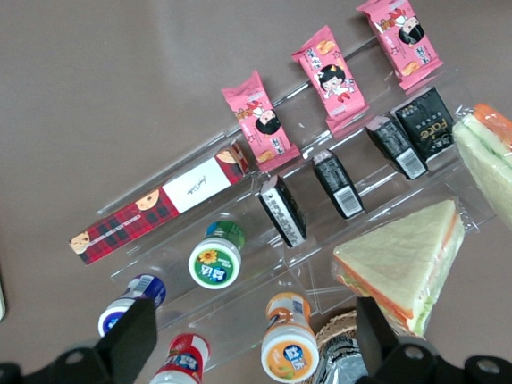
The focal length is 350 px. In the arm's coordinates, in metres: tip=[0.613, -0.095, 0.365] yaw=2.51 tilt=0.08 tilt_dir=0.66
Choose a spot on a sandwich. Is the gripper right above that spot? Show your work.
Sandwich: at (397, 264)
Where the gripper would land: (277, 188)
Gap right in the picture ≈ 0.113 m
Gap up in the picture ≈ -0.058 m
Picture right, in the arm's axes = (cos(yaw), sin(yaw)) = (cos(2.51), sin(2.51)) = (-0.807, 0.590)
Picture up, in the arm's axes = (-sin(yaw), cos(yaw)) = (-0.590, -0.807)
Move = gap right × picture right + gap up × picture up = 0.113 × (-0.807, 0.590) + (-0.058) × (-0.590, -0.807) = (-0.057, 0.113) m
Goal = tip + move = (0.613, -0.095) + (-0.057, 0.113) = (0.556, 0.018) m
Length of the move = √((-0.057)² + 0.113²) = 0.127 m
Lined up (within 0.02 m)? 0.127 ≥ 0.02, so no
